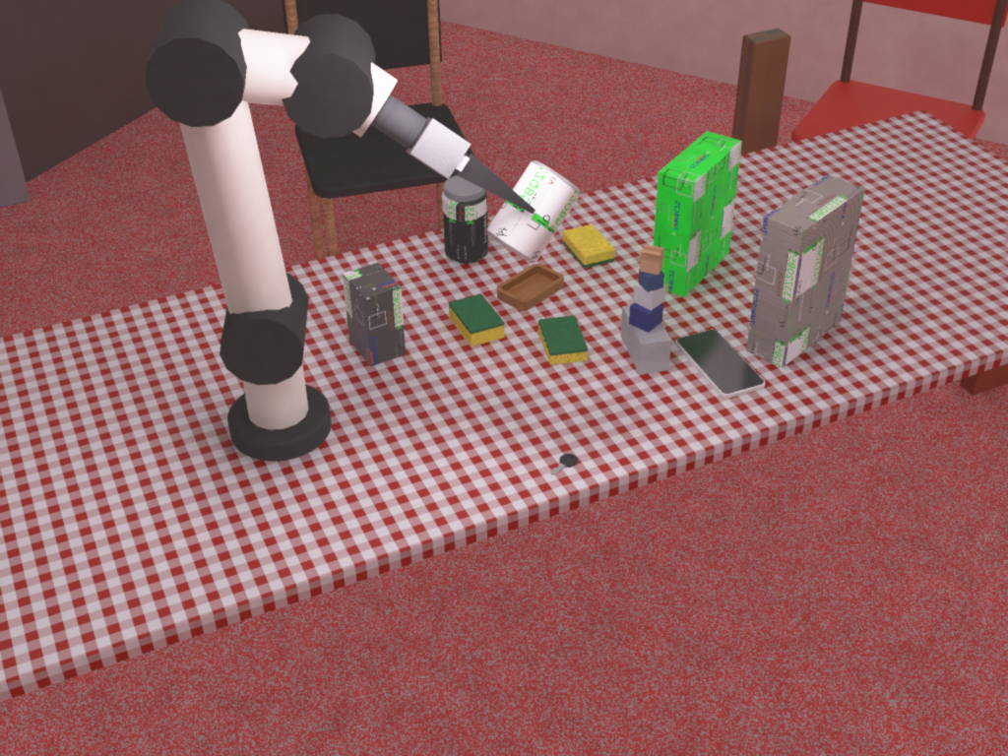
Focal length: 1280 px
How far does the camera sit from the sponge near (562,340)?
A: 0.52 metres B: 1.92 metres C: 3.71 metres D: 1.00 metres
B

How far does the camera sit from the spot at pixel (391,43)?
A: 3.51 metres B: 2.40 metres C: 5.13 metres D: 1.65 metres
A

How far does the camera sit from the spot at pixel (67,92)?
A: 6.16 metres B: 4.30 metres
B

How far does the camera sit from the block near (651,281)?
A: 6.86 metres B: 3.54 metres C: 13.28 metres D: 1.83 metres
D

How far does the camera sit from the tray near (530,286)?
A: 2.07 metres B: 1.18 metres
A

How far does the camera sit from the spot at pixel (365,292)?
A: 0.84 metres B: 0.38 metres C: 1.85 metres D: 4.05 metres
C

